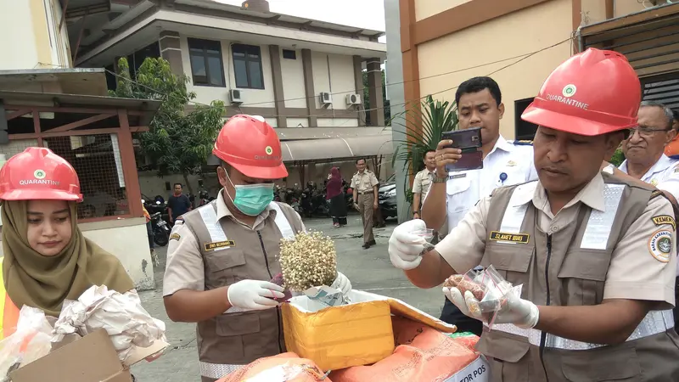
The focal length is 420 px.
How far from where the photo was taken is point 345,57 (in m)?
20.0

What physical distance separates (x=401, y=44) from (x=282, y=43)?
10102mm

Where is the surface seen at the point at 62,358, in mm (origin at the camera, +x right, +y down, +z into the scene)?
(-792, 479, 1191)

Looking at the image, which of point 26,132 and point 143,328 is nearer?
point 143,328

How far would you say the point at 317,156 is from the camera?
1650 cm

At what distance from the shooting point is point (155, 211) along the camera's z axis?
12.4 m

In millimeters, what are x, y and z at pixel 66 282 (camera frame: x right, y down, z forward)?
(-1071, 358, 1636)

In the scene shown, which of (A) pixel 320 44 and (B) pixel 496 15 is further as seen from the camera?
(A) pixel 320 44

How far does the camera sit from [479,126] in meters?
2.25

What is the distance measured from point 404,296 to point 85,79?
5858 mm

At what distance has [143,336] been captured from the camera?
139 centimetres

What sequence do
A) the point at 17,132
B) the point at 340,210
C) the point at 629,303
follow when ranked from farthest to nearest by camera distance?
the point at 340,210 > the point at 17,132 > the point at 629,303

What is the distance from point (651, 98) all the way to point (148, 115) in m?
7.94

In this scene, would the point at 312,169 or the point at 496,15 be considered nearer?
the point at 496,15

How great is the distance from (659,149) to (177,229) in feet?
9.19

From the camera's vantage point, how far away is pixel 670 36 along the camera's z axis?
5.73 m

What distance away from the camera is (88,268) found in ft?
5.66

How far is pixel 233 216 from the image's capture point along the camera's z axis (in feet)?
6.45

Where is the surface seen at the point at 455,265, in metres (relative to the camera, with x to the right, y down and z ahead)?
(0.42, 0.27, 1.50)

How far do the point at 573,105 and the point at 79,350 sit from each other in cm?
160

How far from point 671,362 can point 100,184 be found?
7.34m

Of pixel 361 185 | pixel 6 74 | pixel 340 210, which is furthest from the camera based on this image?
pixel 340 210

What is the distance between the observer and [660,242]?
1.13 metres
